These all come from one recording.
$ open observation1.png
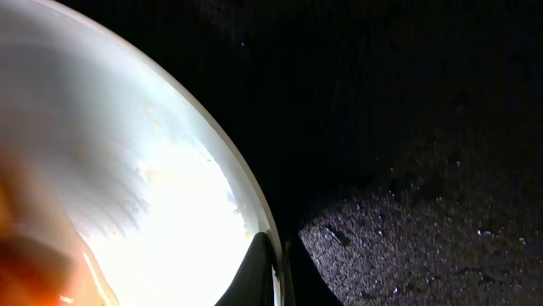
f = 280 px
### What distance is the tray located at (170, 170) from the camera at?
approx. 100 mm

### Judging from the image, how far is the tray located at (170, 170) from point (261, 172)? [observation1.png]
approx. 34 mm

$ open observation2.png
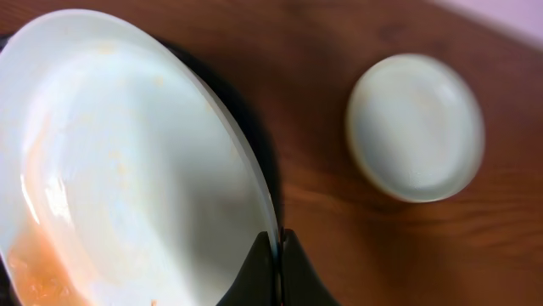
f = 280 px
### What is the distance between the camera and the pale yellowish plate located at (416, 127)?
approx. 362 mm

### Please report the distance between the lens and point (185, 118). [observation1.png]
approx. 94 mm

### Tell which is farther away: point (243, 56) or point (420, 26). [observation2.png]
point (420, 26)

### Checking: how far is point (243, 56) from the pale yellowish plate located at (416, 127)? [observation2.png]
approx. 241 mm

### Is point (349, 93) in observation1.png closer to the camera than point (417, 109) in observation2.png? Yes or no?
yes

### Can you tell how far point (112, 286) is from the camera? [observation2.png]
approx. 130 mm

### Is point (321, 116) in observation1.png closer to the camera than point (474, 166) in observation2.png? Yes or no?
yes

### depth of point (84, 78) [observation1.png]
approx. 92 mm

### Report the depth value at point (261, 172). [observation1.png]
approx. 97 mm

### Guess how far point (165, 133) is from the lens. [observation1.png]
approx. 96 mm

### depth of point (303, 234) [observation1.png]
approx. 104 mm

